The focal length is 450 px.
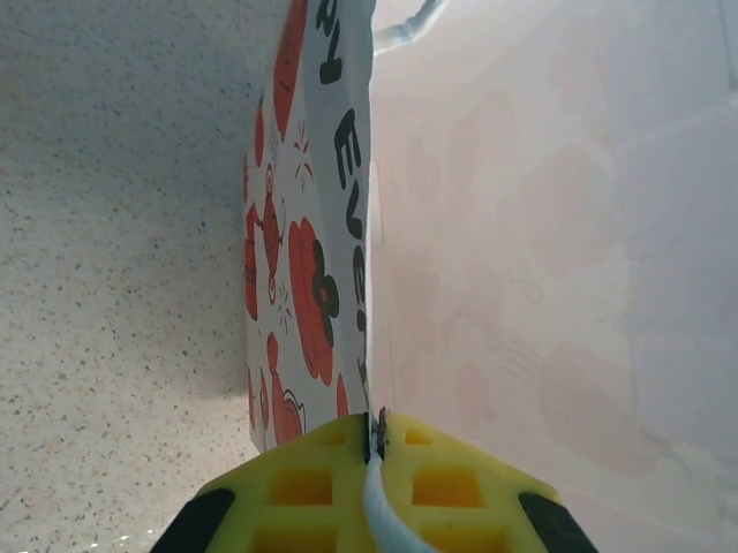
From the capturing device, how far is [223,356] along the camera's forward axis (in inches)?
14.19

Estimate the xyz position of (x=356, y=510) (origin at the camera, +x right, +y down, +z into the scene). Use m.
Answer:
(-0.002, 0.031, 0.058)

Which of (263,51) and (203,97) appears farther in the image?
(263,51)

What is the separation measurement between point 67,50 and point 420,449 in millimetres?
403

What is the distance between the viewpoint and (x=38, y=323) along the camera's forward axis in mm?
298

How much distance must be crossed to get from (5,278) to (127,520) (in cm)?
18.3

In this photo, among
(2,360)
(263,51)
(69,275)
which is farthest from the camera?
(263,51)

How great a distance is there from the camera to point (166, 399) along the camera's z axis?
13.11 inches

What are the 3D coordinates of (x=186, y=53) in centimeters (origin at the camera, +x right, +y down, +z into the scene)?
(-15.7, -19.2, 38.3)

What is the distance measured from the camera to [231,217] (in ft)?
1.254

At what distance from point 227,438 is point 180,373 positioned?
0.208 ft

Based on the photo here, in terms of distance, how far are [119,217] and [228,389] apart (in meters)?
0.157

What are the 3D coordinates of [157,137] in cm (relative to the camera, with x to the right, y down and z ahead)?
(-17.0, -11.1, 35.9)

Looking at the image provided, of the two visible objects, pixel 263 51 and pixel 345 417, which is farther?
pixel 263 51

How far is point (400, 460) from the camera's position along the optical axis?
7.0 centimetres

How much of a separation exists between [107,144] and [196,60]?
0.112m

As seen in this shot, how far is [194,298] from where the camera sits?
35.5 cm

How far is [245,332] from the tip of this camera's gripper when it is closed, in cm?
29.8

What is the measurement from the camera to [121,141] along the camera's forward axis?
34.4 centimetres

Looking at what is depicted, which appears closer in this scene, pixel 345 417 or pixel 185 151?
pixel 345 417

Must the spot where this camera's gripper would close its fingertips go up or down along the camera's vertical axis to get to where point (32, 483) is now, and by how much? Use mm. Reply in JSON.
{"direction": "down", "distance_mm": 98}

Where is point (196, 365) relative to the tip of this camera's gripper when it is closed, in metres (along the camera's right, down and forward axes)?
(-0.135, 0.036, 0.255)

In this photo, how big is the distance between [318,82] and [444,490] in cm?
10.6

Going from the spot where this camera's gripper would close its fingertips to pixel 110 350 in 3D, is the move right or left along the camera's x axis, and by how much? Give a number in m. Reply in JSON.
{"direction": "left", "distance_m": 0.186}

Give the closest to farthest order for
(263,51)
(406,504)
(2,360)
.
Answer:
(406,504), (2,360), (263,51)

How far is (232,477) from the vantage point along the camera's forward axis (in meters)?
0.066

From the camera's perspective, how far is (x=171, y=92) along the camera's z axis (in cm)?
37.1
